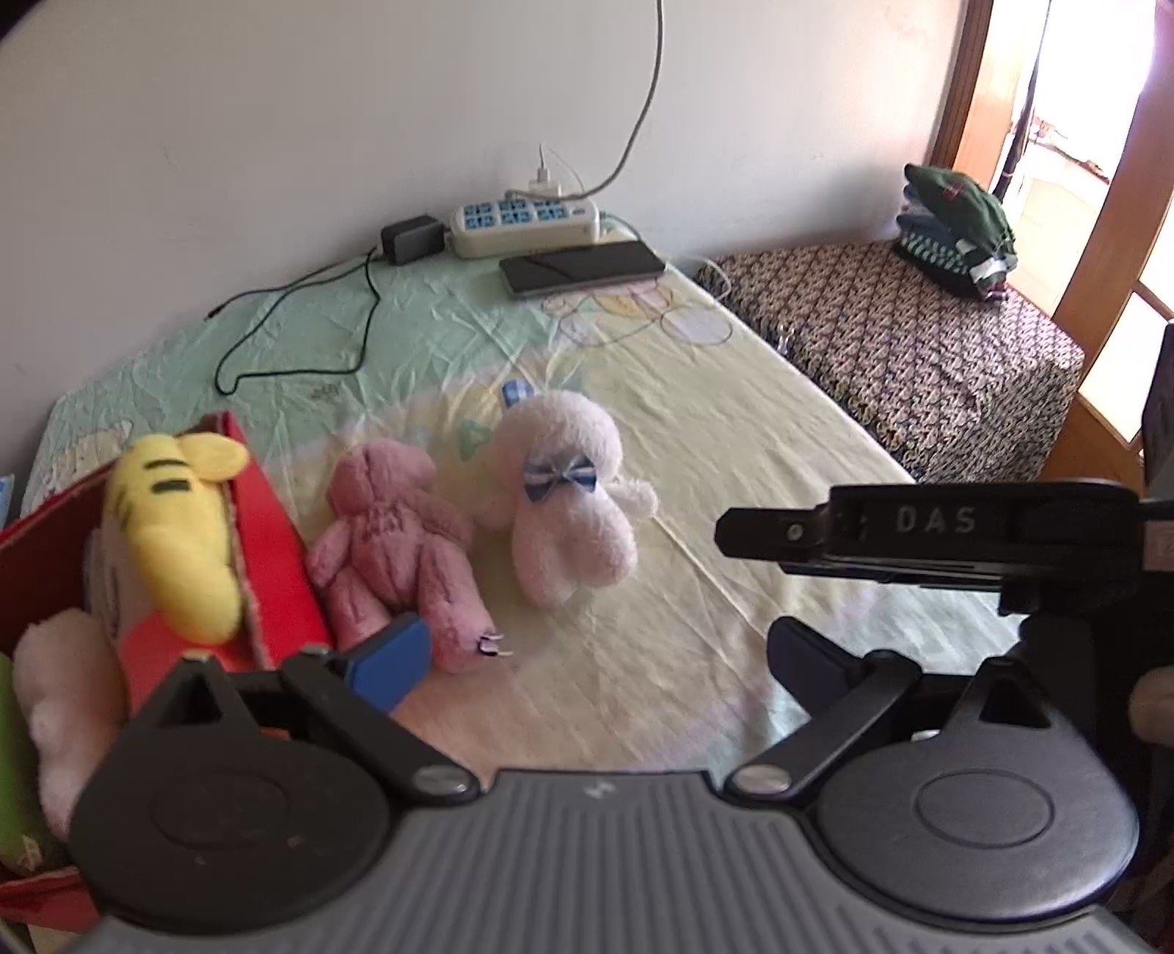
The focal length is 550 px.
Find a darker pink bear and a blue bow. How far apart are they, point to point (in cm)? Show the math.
Darker pink bear: pixel (395, 544), depth ≈ 27.9 cm
Blue bow: pixel (544, 478), depth ≈ 30.1 cm
Gap in the image plane ≈ 8.7 cm
Depth gap = 30.1 - 27.9 = 2.2 cm
Total distance = sqrt(gap in the image plane^2 + depth gap^2) = sqrt(8.7^2 + 2.2^2) = 9.0 cm
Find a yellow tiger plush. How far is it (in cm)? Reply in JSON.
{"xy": [177, 529], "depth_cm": 14.5}
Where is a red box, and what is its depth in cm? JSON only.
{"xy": [271, 572], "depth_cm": 20.0}
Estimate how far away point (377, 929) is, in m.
0.034
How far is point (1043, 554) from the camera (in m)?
0.088
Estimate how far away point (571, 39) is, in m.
0.502
